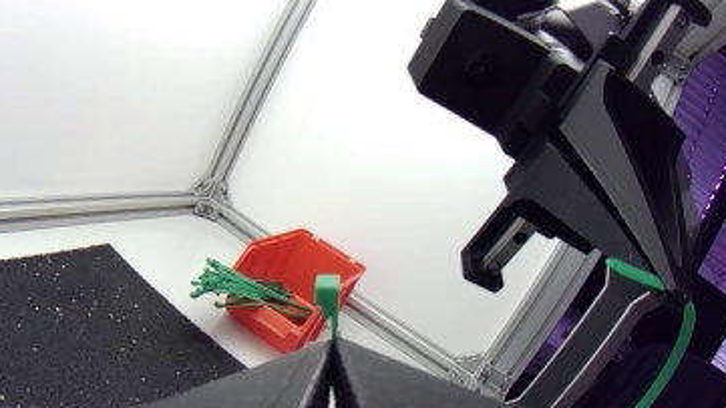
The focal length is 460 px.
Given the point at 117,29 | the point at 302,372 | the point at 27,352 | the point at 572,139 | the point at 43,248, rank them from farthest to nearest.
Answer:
the point at 117,29 → the point at 43,248 → the point at 27,352 → the point at 572,139 → the point at 302,372

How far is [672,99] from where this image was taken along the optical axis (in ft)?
2.210

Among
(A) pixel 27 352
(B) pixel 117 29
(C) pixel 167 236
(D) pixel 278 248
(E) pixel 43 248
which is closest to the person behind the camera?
(A) pixel 27 352

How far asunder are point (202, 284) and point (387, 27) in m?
0.625

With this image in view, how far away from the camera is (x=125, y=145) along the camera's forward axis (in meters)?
0.732

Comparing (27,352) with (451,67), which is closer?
(451,67)

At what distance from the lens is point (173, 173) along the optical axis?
893 millimetres

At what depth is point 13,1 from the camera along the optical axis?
407 millimetres

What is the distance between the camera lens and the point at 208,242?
867mm

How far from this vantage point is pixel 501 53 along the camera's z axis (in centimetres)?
17.5

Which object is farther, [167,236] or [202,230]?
[202,230]

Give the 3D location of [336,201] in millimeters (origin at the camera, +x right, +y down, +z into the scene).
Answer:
(-53, -4, 931)

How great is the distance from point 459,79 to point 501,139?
32mm

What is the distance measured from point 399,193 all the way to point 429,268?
156 millimetres

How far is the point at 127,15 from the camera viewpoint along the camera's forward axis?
0.591m

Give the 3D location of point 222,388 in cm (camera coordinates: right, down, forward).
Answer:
(-2.1, 2.8, 6.2)

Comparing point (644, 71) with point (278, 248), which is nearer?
point (644, 71)

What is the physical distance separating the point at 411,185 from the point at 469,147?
0.135 metres

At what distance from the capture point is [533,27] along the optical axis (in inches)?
8.93

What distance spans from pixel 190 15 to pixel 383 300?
658 mm

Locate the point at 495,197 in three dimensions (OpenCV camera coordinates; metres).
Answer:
(0.248, -0.013, 0.829)

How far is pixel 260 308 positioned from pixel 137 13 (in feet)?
1.620

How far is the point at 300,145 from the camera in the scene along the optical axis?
3.121 ft
